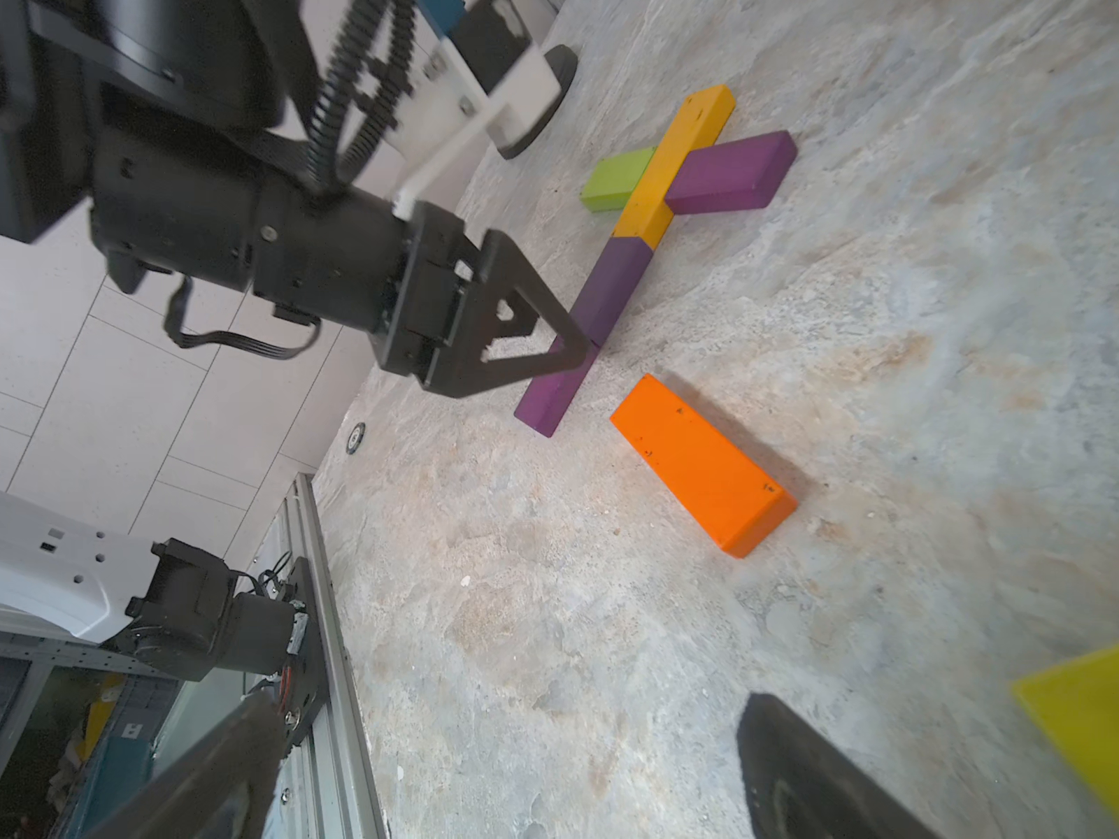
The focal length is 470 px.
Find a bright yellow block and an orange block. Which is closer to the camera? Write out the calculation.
Bright yellow block: pixel (705, 112), depth ≈ 27.4 cm
Orange block: pixel (737, 502), depth ≈ 17.3 cm
Comparison: 17.3 < 27.4
Closer to the camera: orange block
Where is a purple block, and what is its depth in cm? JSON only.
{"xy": [728, 176], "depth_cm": 24.0}
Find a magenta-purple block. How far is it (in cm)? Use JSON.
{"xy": [551, 391], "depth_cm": 28.7}
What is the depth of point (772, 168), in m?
0.226
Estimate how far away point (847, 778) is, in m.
0.069
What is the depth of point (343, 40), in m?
0.148
